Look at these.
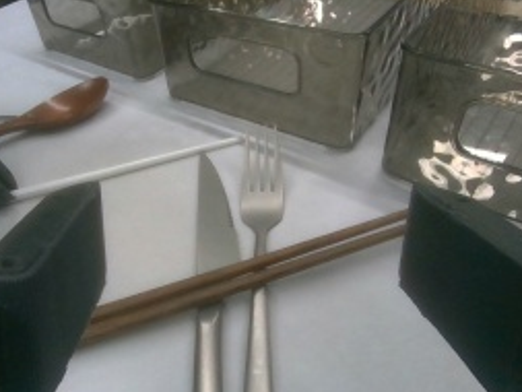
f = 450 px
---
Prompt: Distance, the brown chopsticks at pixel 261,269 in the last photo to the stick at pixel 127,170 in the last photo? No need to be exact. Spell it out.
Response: Twelve centimetres

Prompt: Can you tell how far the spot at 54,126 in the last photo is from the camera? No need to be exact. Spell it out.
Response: Thirty-one centimetres

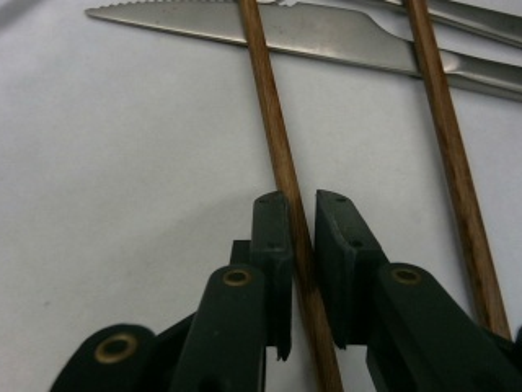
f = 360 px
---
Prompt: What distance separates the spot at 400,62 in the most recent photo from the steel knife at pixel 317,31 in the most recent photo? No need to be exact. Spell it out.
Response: Three centimetres

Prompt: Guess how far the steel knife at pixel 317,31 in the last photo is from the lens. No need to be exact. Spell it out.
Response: Twelve centimetres

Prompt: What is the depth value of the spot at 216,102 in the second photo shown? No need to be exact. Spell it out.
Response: Twelve centimetres

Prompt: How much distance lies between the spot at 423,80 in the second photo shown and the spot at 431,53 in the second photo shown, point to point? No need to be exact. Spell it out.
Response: One centimetre

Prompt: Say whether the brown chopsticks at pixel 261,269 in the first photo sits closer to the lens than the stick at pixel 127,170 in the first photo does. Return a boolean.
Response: True

